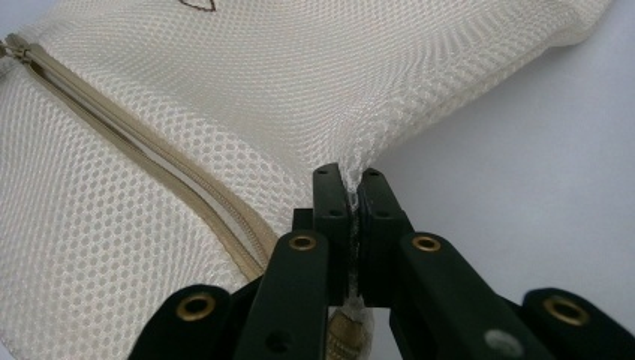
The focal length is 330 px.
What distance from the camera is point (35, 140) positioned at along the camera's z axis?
0.151 meters

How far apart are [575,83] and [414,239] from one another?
0.599ft

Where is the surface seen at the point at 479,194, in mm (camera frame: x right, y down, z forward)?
(78, 7, 155)

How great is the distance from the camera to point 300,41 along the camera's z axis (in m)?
0.198

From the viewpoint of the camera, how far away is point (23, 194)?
14.4cm

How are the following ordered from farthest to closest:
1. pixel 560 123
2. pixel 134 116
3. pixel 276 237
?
1. pixel 560 123
2. pixel 134 116
3. pixel 276 237

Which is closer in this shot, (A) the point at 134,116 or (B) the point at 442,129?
(A) the point at 134,116

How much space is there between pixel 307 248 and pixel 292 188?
3.7 centimetres

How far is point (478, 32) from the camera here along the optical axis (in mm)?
153

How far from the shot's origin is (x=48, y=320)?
0.351 ft

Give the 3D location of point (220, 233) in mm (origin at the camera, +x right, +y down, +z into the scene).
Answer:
(-29, 16, 100)

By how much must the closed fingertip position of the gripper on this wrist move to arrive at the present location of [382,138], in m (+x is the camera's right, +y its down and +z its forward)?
(0.012, -0.020, -0.007)

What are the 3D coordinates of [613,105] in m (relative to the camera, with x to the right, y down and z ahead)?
(0.157, -0.039, 0.171)

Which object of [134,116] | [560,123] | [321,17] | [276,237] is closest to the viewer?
[276,237]

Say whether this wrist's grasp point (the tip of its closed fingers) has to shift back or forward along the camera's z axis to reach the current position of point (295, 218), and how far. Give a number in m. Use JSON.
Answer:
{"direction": "back", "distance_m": 0.025}

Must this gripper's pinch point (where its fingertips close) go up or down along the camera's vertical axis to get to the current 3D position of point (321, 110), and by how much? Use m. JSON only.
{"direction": "up", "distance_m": 0.043}

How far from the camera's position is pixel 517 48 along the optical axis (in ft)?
0.433

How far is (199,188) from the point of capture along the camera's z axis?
109 mm

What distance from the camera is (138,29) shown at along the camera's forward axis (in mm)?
187

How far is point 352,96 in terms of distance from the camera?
0.570ft

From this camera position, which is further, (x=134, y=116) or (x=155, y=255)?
(x=134, y=116)

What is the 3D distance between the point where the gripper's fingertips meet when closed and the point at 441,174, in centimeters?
7.4

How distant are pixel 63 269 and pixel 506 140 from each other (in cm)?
20.2

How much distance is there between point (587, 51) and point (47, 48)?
1.006 feet

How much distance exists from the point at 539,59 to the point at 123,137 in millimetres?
230

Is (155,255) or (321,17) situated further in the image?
(321,17)

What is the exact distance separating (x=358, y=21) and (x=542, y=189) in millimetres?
140
